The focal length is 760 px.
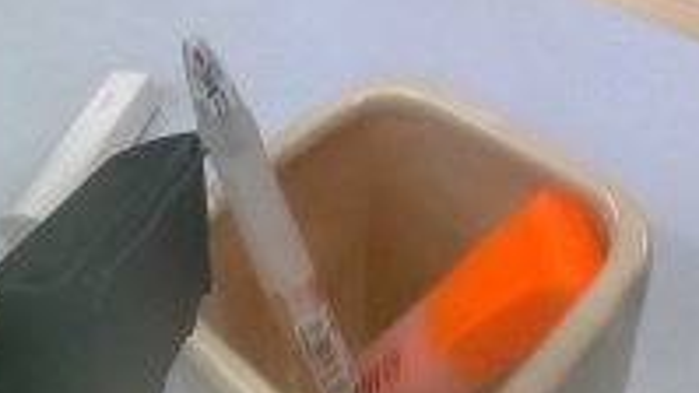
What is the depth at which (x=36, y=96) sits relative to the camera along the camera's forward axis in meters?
0.368

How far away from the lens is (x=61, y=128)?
1.153 feet

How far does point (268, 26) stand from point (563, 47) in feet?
0.481

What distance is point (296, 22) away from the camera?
1.254ft

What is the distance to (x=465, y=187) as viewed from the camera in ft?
0.588

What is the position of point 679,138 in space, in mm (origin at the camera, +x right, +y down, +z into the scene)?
(133, -23, 296)

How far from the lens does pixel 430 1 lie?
380 millimetres

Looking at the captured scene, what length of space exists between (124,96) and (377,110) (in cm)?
18.3

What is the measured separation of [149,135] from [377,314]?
0.523 ft

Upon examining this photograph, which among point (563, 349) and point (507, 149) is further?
point (507, 149)

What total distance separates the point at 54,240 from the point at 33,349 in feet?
0.038

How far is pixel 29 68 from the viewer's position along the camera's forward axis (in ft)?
1.264

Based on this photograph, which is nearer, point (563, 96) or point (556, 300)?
point (556, 300)

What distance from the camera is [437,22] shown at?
36.7 centimetres

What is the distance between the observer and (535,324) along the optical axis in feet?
0.472

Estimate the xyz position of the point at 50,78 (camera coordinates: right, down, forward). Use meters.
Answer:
(-0.144, -0.058, 0.377)

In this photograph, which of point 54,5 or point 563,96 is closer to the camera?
point 563,96

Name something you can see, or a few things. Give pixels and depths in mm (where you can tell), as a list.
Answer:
- orange highlighter (493, 303): 148 mm
- clear pen (265, 226)
